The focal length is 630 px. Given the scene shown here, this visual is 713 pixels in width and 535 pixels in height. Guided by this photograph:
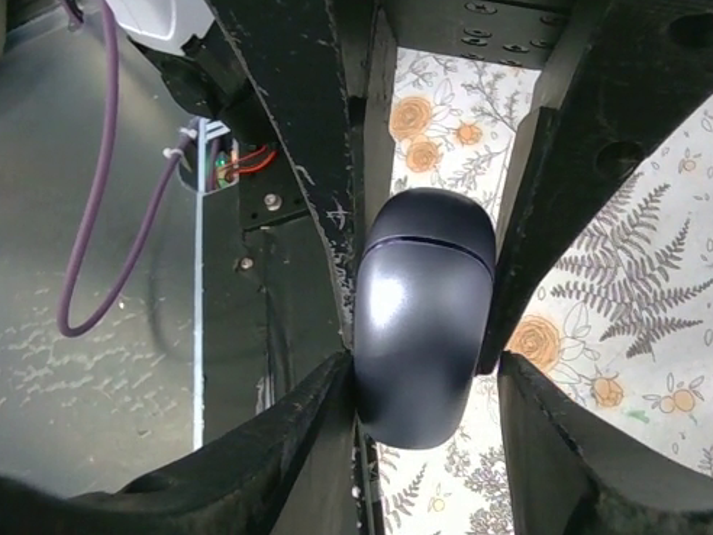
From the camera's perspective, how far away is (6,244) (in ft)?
2.196

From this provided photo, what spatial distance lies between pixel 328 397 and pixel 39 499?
77 mm

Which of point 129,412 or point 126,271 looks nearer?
point 129,412

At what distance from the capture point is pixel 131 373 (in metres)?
0.532

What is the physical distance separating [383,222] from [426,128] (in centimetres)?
39.0

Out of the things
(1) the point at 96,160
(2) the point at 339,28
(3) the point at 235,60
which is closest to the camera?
(2) the point at 339,28

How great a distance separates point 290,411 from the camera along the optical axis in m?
0.105

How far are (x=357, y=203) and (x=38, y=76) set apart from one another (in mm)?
757

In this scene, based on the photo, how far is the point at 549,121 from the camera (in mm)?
99

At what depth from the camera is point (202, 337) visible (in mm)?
514

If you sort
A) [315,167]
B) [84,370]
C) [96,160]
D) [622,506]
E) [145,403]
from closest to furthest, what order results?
[622,506]
[315,167]
[145,403]
[84,370]
[96,160]

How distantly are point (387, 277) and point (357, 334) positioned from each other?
15mm

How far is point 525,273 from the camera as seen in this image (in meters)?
0.129

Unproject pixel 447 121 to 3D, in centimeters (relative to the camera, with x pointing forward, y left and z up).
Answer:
(49.3, -7.2, 11.5)

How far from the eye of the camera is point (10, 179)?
0.707 meters

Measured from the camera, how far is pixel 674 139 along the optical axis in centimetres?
40.5

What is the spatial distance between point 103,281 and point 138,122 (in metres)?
0.169

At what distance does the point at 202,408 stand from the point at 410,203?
0.401 metres

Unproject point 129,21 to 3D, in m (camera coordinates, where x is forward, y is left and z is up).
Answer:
(0.414, 0.140, 0.154)

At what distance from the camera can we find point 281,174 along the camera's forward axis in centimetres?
53.4

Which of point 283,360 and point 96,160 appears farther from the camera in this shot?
point 96,160

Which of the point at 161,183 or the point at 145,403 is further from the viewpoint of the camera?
the point at 161,183

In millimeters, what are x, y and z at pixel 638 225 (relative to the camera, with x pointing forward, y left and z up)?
(395, -186, 28)
